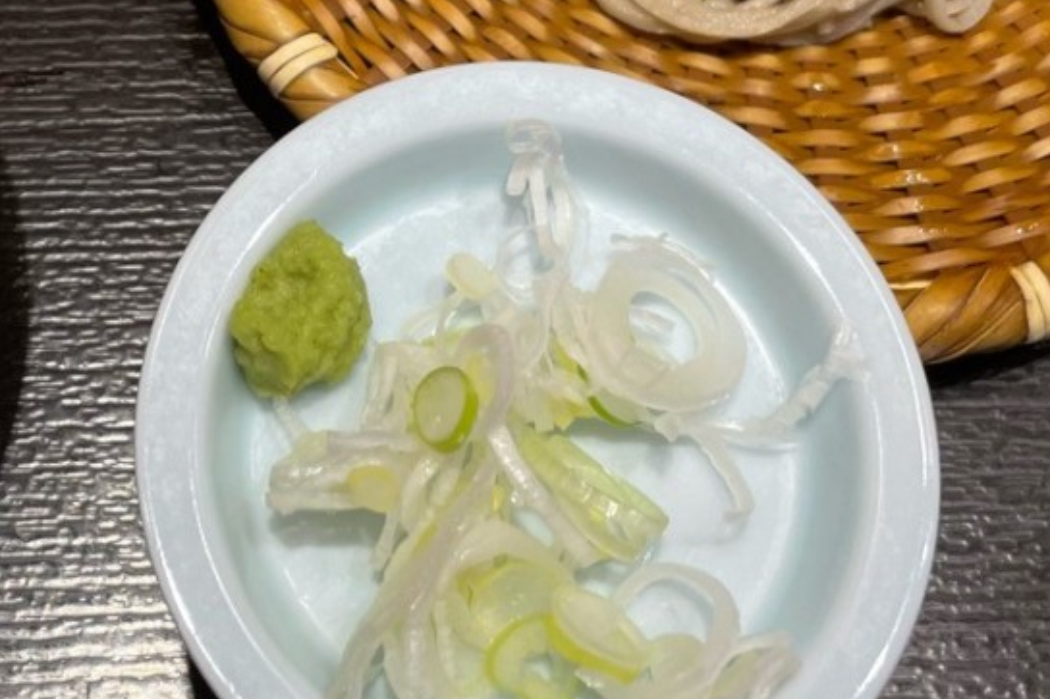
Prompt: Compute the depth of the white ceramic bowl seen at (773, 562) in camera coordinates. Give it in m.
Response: 0.366 metres

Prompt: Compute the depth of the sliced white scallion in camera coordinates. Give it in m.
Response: 0.360 metres

